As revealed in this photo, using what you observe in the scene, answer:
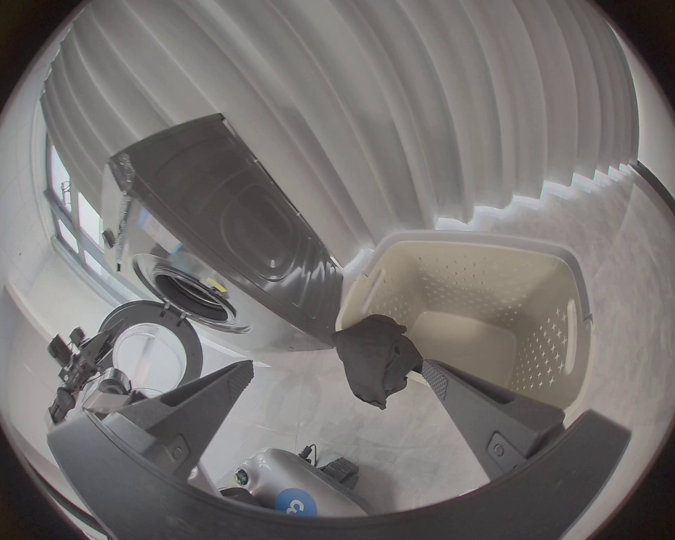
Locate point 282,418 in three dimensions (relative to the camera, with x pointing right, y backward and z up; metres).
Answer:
(-0.217, -0.571, -0.579)

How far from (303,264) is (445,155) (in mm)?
624

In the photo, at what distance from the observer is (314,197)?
680 millimetres

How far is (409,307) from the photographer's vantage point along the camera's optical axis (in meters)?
0.510

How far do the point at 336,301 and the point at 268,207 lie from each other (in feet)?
1.468

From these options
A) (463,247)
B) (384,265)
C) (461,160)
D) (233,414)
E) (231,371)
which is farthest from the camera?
(233,414)

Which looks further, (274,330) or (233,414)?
(233,414)

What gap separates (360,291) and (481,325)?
418mm

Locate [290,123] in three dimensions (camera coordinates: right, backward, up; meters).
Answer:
(-0.157, -0.495, 0.488)

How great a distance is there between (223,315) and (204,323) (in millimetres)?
129

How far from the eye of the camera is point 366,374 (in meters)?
0.237

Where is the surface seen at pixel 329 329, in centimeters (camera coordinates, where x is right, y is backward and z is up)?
(-3.2, -65.1, -22.0)

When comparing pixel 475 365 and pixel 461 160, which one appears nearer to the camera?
pixel 475 365

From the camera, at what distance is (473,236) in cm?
28.1

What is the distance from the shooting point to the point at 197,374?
581 mm

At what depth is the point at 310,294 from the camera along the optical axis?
61.1 cm

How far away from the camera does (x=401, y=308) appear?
0.480 metres

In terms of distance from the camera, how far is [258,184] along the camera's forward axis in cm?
51.2

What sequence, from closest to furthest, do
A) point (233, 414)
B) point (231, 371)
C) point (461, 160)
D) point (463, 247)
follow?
1. point (231, 371)
2. point (463, 247)
3. point (461, 160)
4. point (233, 414)

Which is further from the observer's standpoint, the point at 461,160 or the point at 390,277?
the point at 461,160

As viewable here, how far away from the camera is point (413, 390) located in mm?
448

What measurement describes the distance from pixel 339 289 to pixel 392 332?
0.556 m

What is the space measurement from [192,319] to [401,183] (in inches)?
39.46
